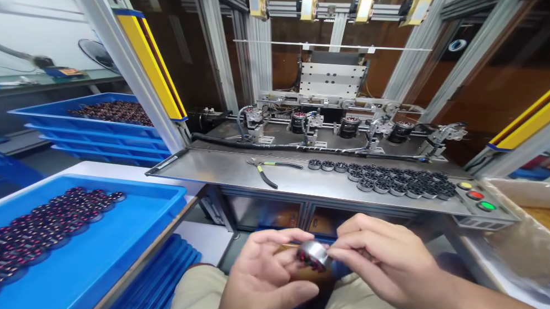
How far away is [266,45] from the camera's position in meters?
1.05

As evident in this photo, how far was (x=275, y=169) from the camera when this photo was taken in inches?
18.85

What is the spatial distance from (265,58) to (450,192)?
1.26 metres

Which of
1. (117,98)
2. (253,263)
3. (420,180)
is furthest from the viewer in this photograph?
(117,98)

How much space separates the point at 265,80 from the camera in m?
1.20

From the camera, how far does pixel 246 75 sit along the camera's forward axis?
1175 mm

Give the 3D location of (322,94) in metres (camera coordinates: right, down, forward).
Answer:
(0.208, -0.343, 0.723)

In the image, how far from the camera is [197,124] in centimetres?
73.2

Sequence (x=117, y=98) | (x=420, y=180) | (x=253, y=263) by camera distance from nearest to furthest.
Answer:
(x=253, y=263) < (x=420, y=180) < (x=117, y=98)

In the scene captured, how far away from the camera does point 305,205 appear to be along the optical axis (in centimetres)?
69.7

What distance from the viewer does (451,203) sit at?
0.36m

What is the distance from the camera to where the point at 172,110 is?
0.48 meters

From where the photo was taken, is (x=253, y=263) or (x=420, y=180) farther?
(x=420, y=180)

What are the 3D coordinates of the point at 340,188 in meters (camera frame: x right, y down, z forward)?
(0.157, 0.108, 0.399)

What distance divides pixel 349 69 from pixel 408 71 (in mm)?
625

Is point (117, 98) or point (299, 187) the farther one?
point (117, 98)

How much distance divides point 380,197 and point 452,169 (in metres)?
0.30

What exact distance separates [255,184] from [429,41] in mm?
1258

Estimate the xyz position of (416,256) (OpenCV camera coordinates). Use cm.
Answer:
(11.3, 10.7, 12.5)

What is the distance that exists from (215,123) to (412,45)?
1.16 meters

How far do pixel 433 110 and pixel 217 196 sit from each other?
1.06 metres

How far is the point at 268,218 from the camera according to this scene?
113.2 cm

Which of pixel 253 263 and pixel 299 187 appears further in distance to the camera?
pixel 299 187
